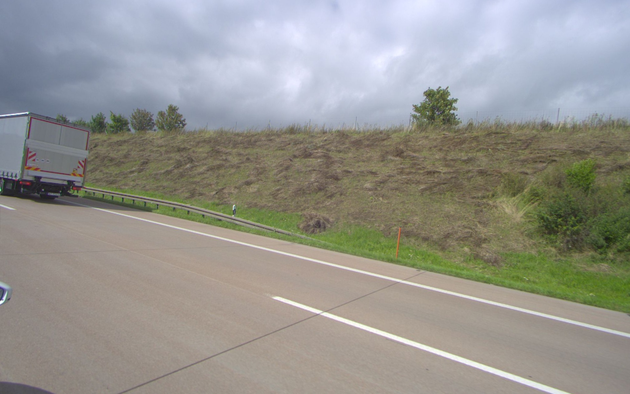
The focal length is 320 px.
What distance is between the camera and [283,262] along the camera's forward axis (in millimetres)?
8387

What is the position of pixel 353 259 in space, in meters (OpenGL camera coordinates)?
(1.22, -1.70, -10.69)

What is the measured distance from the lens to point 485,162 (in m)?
20.3

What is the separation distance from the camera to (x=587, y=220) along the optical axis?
41.5ft

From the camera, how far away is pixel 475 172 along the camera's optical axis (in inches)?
762

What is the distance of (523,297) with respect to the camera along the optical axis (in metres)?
8.05

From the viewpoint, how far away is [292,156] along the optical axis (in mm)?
27712

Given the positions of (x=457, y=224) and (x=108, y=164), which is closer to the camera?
(x=457, y=224)

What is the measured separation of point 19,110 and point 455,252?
19.5m

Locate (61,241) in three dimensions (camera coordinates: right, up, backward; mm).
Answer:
(-5792, -773, -7344)

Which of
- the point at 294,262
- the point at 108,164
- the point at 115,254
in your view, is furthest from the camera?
the point at 108,164

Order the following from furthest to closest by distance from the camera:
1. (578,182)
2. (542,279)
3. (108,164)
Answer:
1. (108,164)
2. (578,182)
3. (542,279)

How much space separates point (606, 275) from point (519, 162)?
9516mm

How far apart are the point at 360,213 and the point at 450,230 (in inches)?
194

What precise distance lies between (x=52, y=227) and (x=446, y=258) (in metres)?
13.7

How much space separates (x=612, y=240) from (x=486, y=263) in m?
4.55

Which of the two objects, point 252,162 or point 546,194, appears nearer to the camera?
point 546,194

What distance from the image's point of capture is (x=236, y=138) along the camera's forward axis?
36.5 m

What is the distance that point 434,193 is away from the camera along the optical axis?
1840 cm

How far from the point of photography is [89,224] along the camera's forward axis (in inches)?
411

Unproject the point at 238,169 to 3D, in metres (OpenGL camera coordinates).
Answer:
(-6.70, 2.98, -27.89)

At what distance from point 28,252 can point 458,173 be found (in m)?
19.7

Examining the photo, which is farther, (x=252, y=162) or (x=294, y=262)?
(x=252, y=162)
